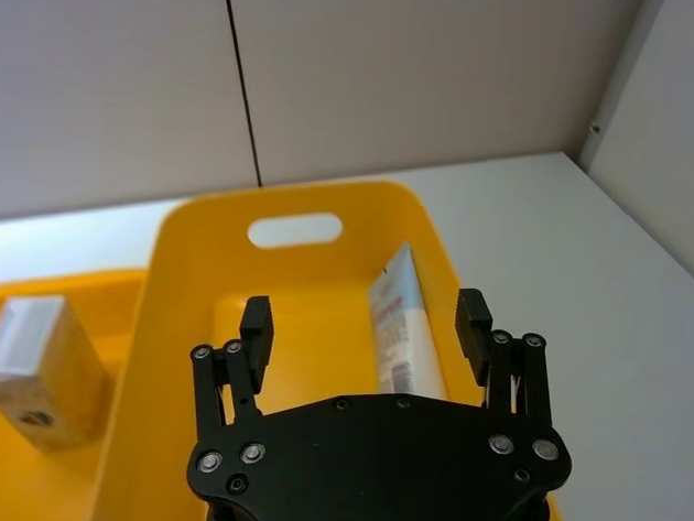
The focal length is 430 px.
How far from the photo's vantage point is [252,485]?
9.9 cm

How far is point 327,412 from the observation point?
116mm

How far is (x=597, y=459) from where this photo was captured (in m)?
0.308

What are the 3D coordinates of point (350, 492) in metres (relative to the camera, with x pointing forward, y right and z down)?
(0.097, 0.001, 0.052)

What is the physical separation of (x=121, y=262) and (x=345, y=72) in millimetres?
297

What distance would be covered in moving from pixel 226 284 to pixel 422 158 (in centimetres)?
29.5

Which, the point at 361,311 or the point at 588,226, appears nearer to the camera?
the point at 361,311

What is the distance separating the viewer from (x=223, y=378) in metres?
0.147

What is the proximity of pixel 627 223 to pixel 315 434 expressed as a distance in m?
0.514

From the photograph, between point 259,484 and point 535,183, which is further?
point 535,183

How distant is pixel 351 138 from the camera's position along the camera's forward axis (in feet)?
1.628

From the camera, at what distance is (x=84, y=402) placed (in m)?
0.307

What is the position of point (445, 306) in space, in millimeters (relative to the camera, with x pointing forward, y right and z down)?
(283, 64, 30)

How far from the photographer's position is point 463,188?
525mm

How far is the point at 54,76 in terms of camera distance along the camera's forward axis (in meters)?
0.380

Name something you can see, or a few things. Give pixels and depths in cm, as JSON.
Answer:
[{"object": "printed soft pouch", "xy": [402, 324], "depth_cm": 31.8}]

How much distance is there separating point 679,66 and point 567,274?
237 millimetres
